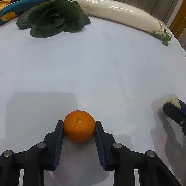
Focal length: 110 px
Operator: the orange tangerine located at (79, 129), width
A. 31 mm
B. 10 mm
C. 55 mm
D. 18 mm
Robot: A
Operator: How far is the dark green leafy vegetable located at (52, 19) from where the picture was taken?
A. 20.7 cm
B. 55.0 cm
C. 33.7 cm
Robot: A
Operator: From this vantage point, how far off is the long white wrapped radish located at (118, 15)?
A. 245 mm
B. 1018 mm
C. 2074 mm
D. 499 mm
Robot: A
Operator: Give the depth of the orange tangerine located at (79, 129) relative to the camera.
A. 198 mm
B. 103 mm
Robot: B
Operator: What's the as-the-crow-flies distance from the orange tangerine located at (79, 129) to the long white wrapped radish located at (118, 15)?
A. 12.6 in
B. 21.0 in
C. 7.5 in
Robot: A
